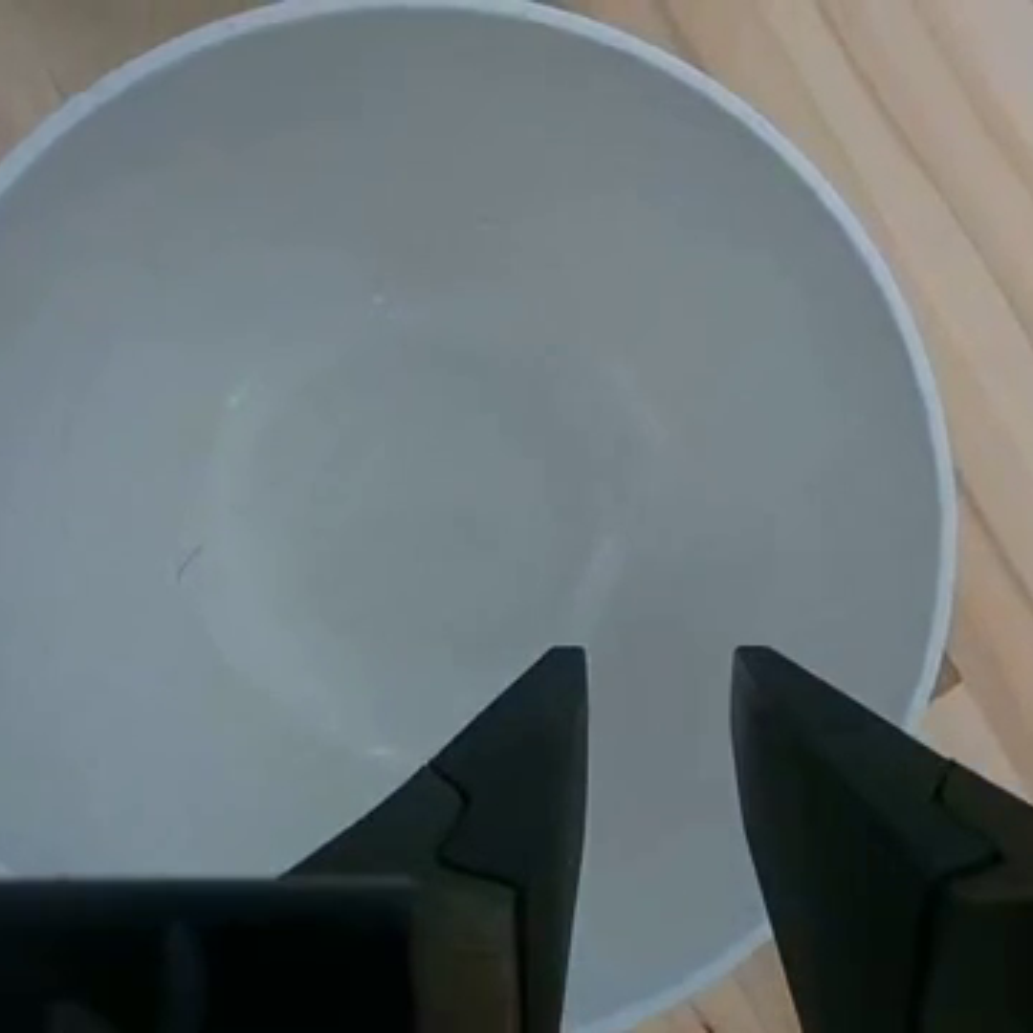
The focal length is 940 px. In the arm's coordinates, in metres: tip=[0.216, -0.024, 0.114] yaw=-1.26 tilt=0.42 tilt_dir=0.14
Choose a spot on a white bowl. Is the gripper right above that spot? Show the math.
White bowl: at (403, 383)
Where the gripper would land: (595, 626)
Offset right in the picture ≈ -0.046 m
Offset up in the picture ≈ 0.058 m
Picture right, in the arm's axes = (cos(yaw), sin(yaw)) = (cos(-1.26), sin(-1.26)) = (0.306, -0.952)
Picture up, in the arm's axes = (-sin(yaw), cos(yaw)) = (0.952, 0.306)
Move = offset right * picture right + offset up * picture up = -0.046 * (0.306, -0.952) + 0.058 * (0.952, 0.306) = (0.041, 0.062) m
Goal = tip + move = (0.216, -0.024) + (0.041, 0.062) = (0.257, 0.038) m
Length of the move = sqrt(0.041^2 + 0.062^2) = 0.074 m
Lined up (within 0.02 m)? 0.074 >= 0.02, so no
